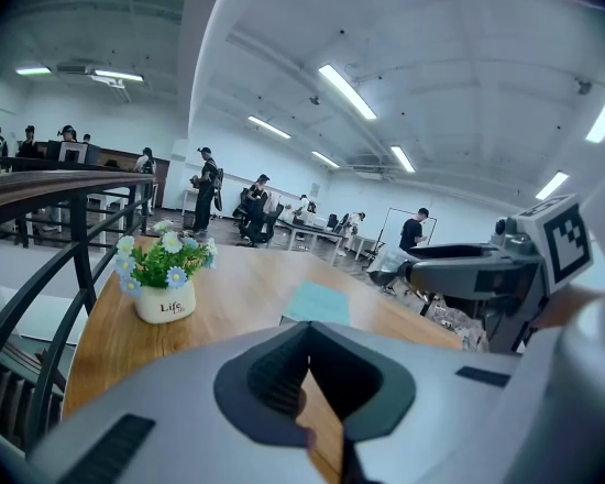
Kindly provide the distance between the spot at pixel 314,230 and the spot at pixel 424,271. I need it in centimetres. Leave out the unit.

272.0

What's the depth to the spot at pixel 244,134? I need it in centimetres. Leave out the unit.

459.7

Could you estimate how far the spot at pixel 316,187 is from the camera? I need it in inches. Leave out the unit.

245.2

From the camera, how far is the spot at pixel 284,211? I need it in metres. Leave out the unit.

2.950

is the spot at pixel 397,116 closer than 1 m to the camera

nope

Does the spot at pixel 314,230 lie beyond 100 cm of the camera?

yep

